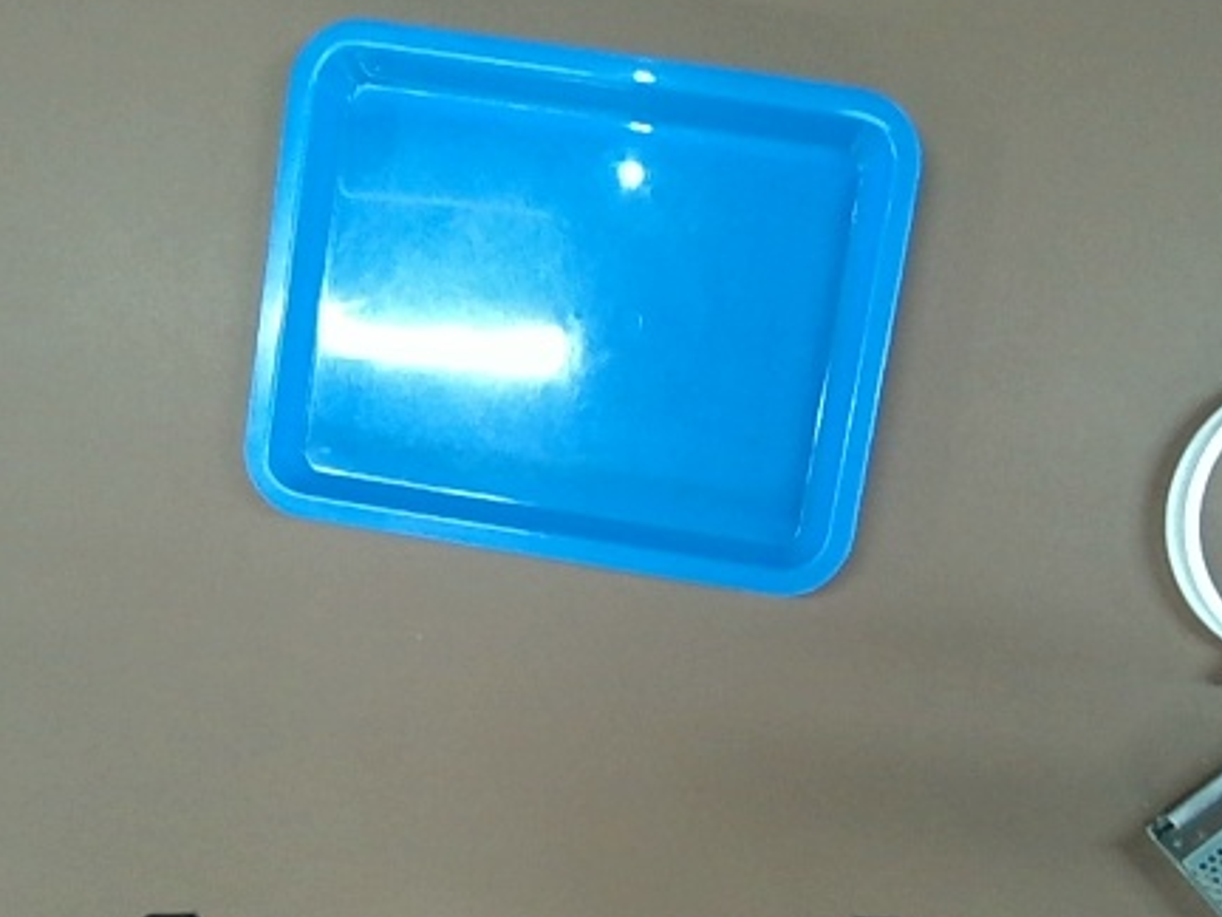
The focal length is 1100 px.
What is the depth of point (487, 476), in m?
0.620
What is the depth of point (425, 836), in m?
0.644
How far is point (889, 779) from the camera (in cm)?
62.5
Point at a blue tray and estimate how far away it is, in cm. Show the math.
Position in the image: (575, 312)
Edges: (271, 260), (886, 351)
Span in pixels = √((886 − 271)² + (351 − 260)²) = 622 px
Physical span ≈ 33.2 cm
Distance from the camera = focal length × physical span ÷ span in pixels = 1100 × 33.2 ÷ 622 = 58.7 cm
